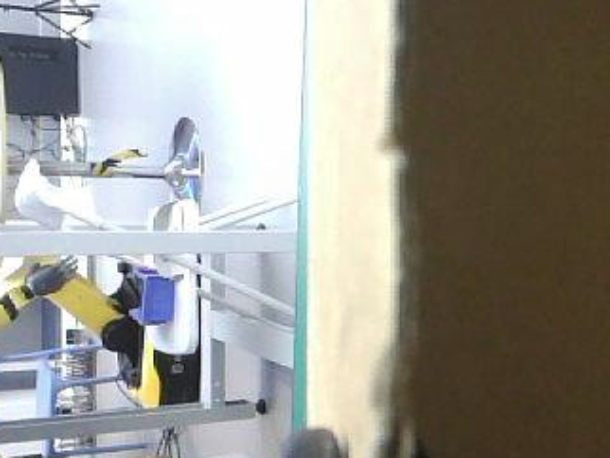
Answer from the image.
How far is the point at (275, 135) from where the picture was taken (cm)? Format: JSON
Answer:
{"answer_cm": 279.0}
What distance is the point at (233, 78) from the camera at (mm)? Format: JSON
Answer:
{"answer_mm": 3100}
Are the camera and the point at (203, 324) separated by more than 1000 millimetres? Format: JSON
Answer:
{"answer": true}
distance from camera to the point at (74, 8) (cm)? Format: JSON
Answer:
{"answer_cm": 487.6}
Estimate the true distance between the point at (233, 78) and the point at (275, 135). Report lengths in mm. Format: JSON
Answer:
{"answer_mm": 405}
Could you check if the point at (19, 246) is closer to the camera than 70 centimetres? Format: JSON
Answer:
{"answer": false}
